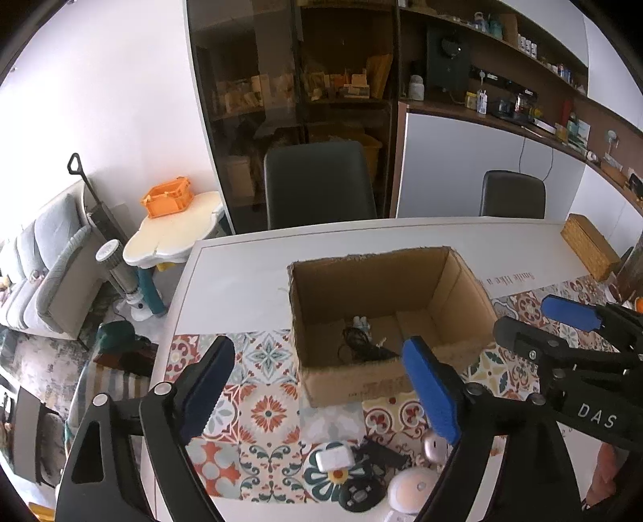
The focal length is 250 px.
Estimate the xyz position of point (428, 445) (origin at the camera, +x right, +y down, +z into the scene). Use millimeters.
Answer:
(145, 228, 245)

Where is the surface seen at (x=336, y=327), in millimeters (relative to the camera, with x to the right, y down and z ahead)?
(28, 90, 397)

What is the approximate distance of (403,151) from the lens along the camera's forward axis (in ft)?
2.997

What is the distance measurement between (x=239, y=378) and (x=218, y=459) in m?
0.140

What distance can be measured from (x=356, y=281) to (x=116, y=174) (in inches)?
71.07

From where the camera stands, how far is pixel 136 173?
121.2 cm

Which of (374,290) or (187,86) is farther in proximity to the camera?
(187,86)

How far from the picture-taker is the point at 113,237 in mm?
1264

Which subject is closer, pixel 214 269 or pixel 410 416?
pixel 410 416

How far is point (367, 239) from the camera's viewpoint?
0.578m

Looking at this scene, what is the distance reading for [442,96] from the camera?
3.180 ft

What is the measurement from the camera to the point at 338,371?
0.691ft

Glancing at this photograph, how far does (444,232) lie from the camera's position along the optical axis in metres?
0.583

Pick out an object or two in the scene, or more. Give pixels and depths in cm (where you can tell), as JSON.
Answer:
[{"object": "white figurine", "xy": [361, 322], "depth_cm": 39.1}, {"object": "counter", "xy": [241, 277], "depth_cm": 51.5}, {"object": "cardboard box", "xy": [458, 281], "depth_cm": 31.0}, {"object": "black round remote", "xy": [359, 498]}, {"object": "small white adapter", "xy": [332, 461], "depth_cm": 23.0}, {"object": "patterned cloth", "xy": [273, 414], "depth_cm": 31.6}]

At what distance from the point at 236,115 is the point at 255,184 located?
1.275ft

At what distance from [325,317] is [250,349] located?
13.9 centimetres

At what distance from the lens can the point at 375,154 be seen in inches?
42.72

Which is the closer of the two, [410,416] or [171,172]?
[410,416]
